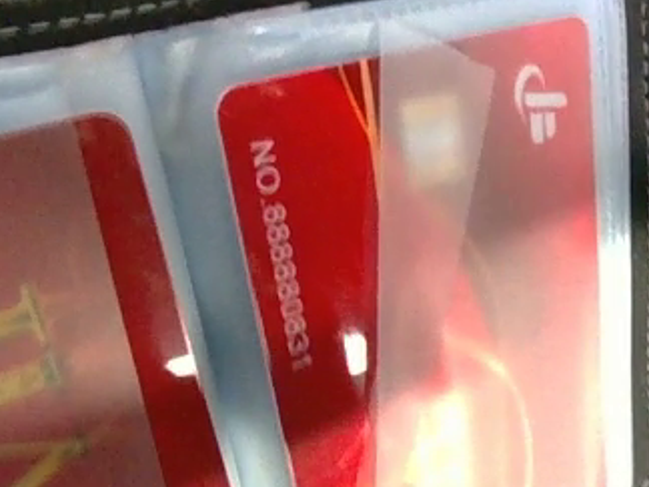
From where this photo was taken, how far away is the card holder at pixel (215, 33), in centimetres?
I'd estimate 9.4 centimetres.
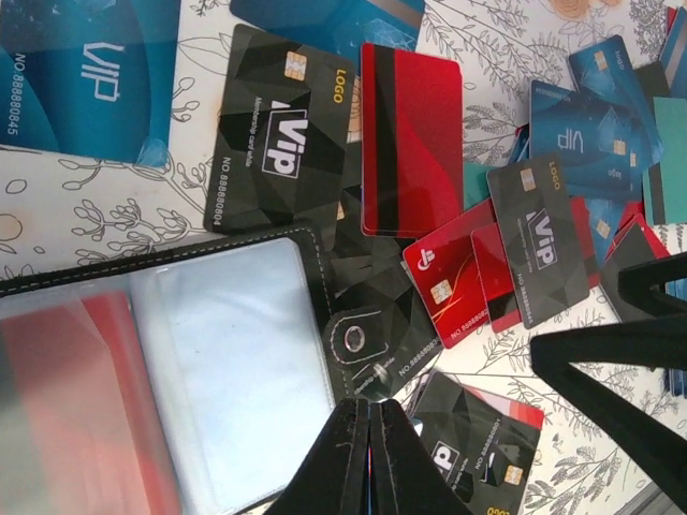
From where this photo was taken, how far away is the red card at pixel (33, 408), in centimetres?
I'd estimate 13.8 centimetres.
